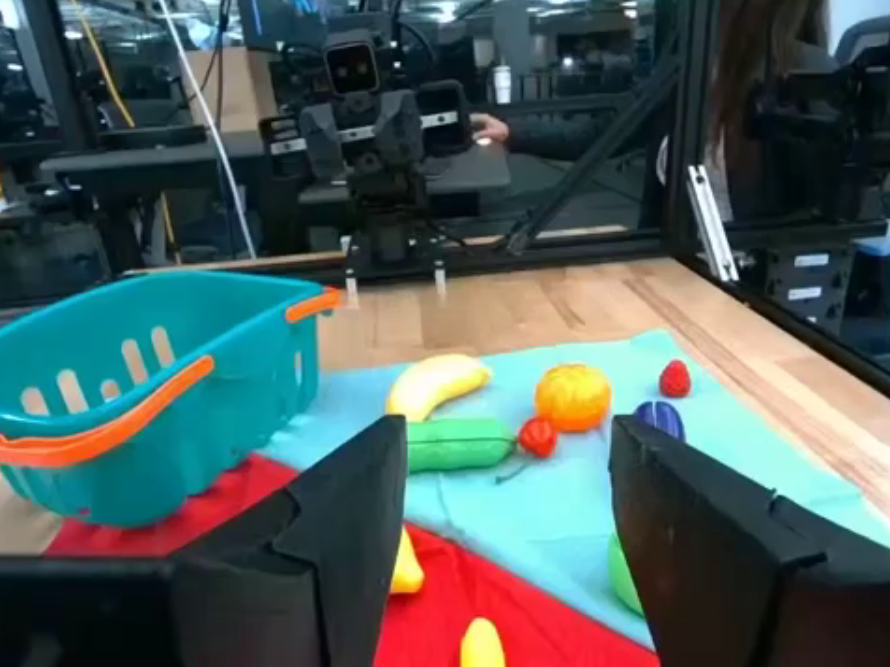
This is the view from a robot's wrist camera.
Q1. In the camera image, the purple eggplant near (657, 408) is present on which side of the green pepper near (453, 443): left or right?
A1. right

Q2. Suppose the purple eggplant and the green pepper near (453, 443) swapped spots. In the image, which side of the green pepper near (453, 443) would the purple eggplant then be on: right or left?
A2. left

